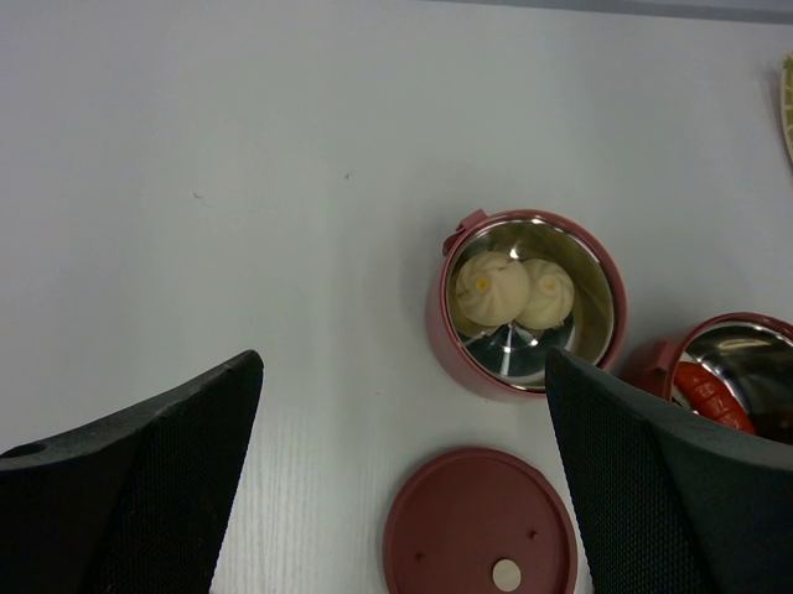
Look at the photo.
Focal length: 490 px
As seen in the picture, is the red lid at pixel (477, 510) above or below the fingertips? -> Below
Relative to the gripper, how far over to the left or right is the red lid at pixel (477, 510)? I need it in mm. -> 59 to the right
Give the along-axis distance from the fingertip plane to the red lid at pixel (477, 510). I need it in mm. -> 29
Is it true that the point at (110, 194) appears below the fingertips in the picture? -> No
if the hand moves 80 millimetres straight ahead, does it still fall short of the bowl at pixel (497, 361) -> Yes
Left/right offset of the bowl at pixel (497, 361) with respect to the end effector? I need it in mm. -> 80 to the right
